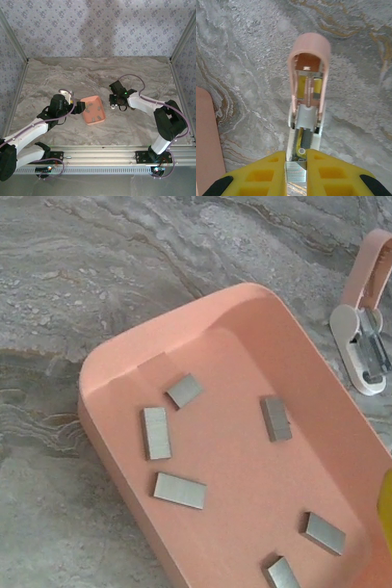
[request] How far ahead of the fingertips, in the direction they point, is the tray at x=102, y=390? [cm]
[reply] 11.4 cm
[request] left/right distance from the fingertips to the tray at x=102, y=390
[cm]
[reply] left 4.4 cm
